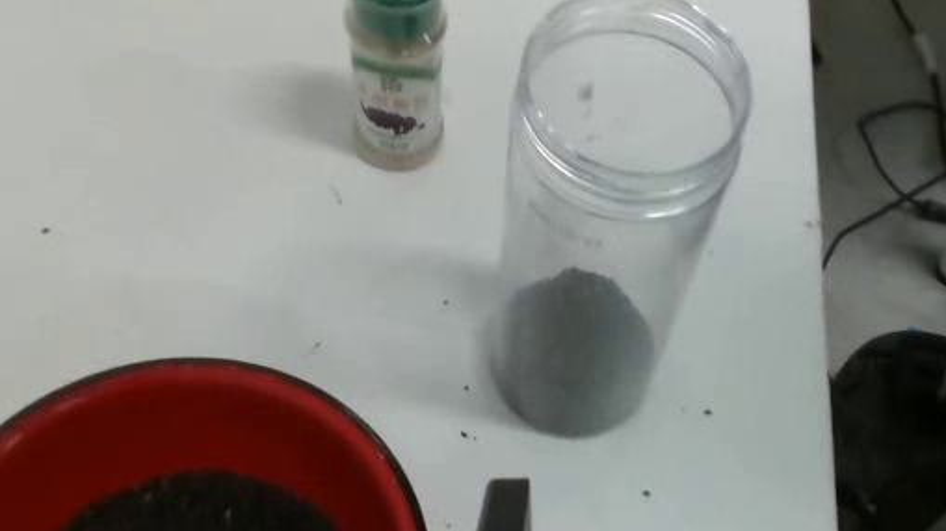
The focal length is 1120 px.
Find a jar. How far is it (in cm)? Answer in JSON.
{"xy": [621, 218], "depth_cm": 30.4}
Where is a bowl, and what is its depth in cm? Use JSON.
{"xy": [225, 411], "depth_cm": 38.3}
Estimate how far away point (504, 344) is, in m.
0.413
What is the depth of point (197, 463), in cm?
39.9
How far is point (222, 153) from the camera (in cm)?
47.7
